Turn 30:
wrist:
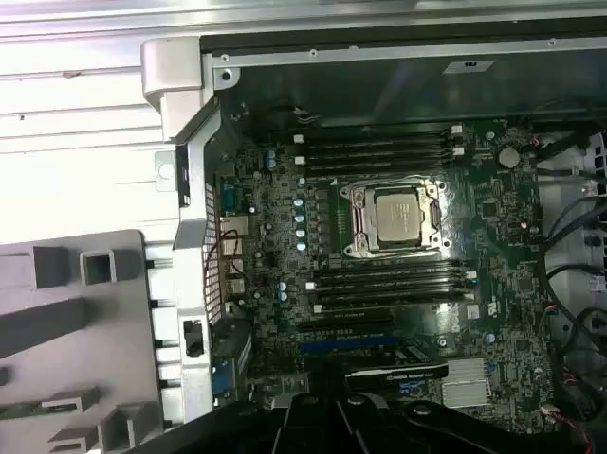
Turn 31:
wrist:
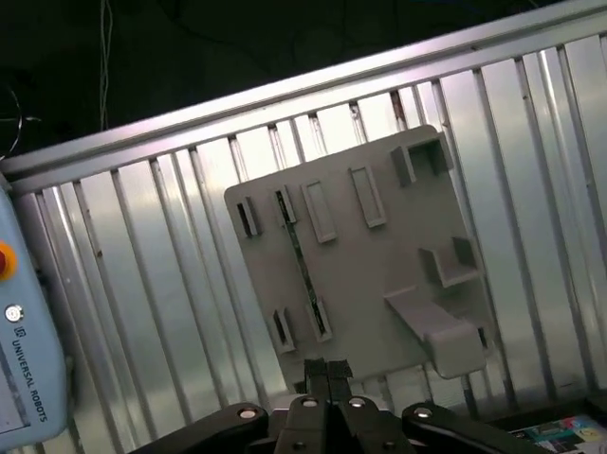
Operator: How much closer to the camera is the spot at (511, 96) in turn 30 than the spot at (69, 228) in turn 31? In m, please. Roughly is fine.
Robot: 0.06 m
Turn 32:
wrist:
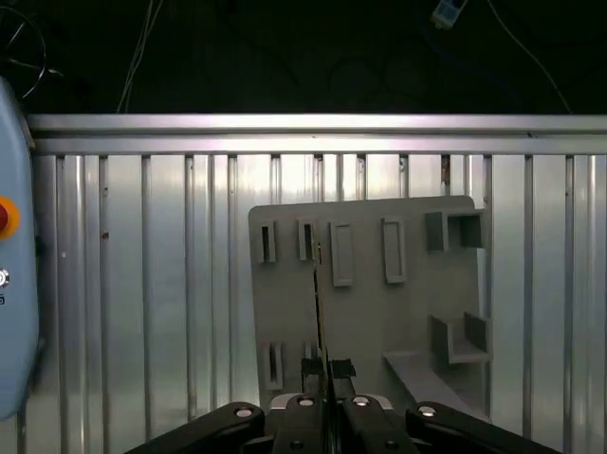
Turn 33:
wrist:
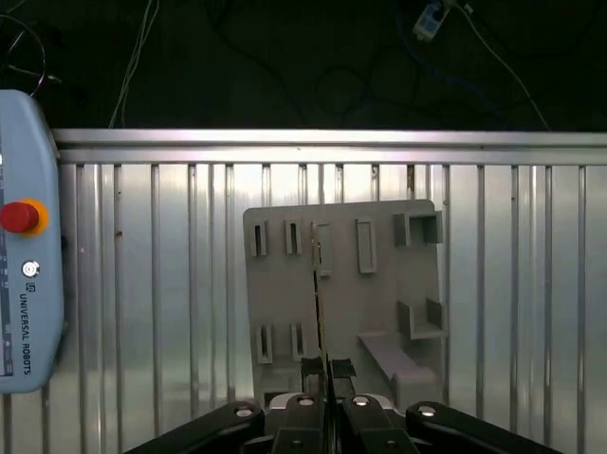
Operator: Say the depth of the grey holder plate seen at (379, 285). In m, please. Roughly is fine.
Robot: Around 0.40 m
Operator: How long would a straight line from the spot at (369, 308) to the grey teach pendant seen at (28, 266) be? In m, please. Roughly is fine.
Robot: Around 0.34 m
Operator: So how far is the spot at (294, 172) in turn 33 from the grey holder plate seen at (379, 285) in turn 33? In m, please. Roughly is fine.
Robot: Around 0.15 m
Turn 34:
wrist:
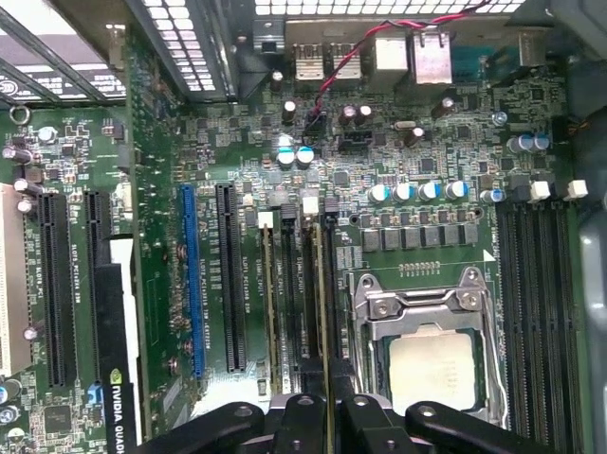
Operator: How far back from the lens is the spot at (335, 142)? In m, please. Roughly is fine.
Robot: Around 0.19 m
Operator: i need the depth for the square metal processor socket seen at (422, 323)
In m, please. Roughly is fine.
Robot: Around 0.19 m
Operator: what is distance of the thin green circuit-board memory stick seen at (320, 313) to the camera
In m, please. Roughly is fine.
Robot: Around 0.18 m
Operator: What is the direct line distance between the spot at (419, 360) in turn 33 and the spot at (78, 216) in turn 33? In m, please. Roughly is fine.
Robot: Around 0.40 m
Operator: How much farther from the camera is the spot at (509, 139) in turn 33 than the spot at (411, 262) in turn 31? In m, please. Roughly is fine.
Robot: 0.06 m
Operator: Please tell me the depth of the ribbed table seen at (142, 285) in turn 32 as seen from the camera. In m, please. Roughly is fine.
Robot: Around 0.35 m
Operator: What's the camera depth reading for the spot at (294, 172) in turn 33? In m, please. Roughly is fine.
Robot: Around 0.41 m
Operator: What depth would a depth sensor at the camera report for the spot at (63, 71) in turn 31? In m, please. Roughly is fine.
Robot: Around 1.17 m
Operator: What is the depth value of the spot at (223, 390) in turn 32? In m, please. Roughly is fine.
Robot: Around 0.35 m
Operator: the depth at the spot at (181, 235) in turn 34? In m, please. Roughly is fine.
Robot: Around 0.16 m
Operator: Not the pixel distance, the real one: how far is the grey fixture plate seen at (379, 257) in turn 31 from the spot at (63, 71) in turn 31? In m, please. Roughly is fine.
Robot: Around 1.28 m
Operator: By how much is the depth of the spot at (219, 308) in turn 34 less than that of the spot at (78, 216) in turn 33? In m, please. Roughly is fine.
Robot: 0.22 m
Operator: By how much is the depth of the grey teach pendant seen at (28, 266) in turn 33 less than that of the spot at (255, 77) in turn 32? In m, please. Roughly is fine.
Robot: 0.81 m
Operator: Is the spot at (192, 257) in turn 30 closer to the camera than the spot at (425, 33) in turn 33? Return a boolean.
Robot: True
